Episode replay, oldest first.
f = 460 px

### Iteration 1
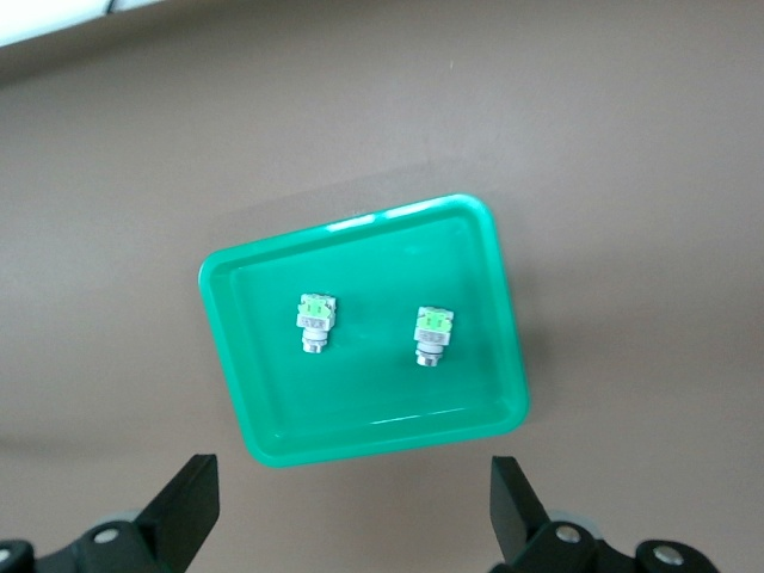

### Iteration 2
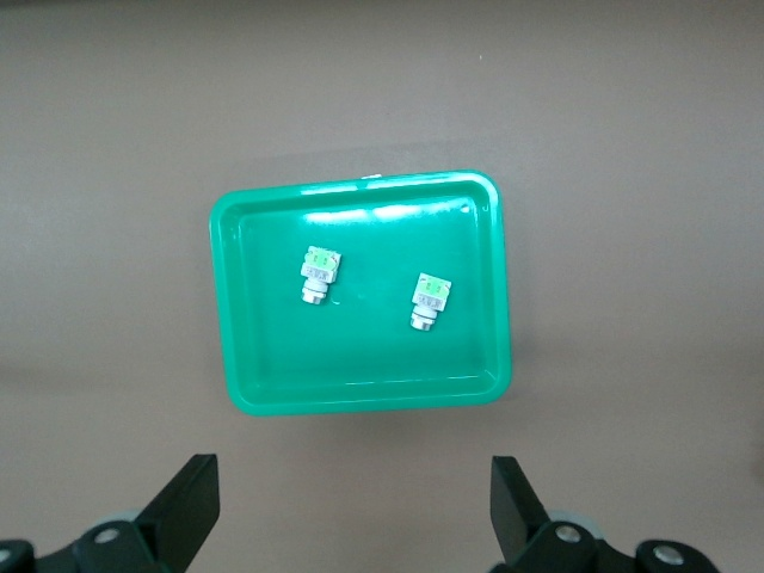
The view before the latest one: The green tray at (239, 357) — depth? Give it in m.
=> 0.538 meters
